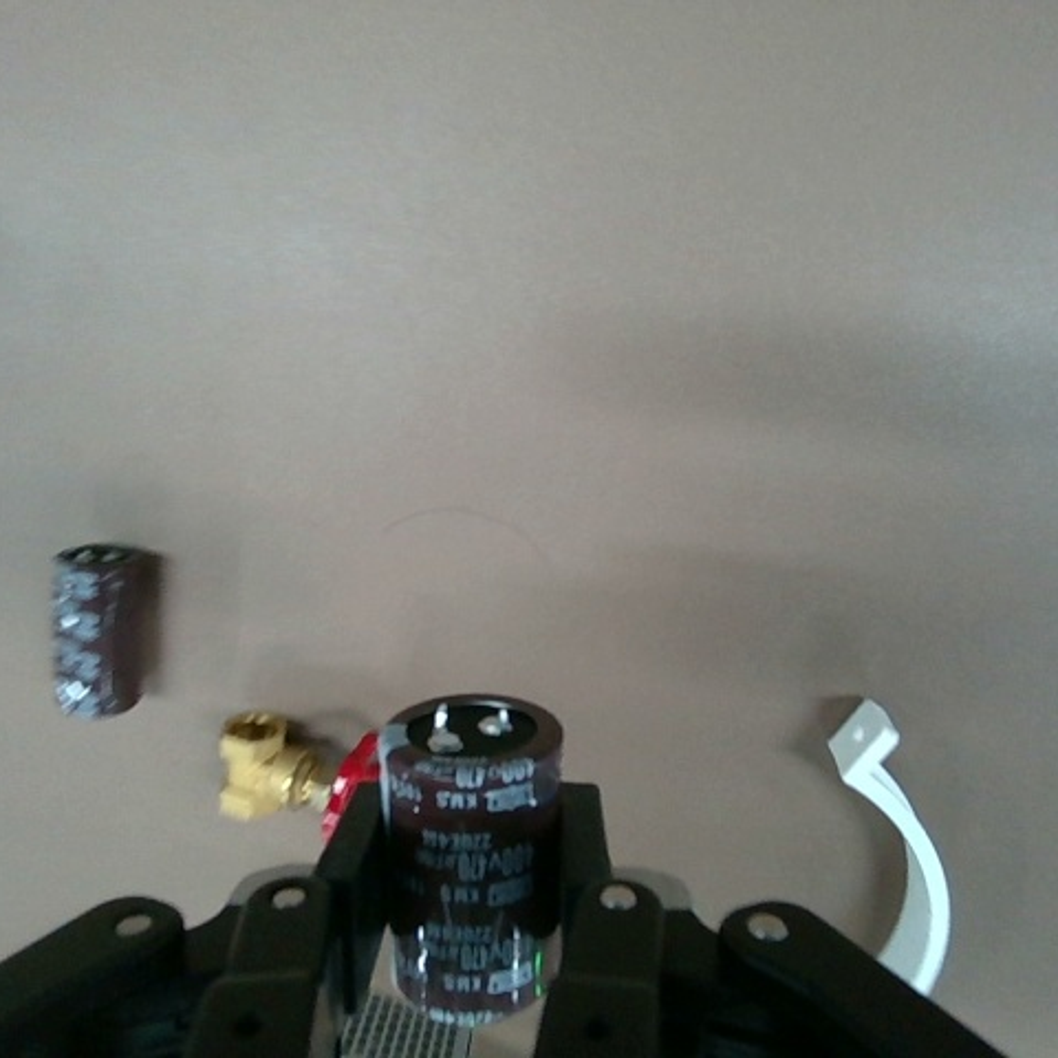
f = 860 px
I need the width of the electrolytic capacitor at column 106, row 583. Use cm. Round it. Write numbers in words. four centimetres
How long do you think the electrolytic capacitor at column 106, row 583 is in cm? Round it. Write numbers in words. seven centimetres
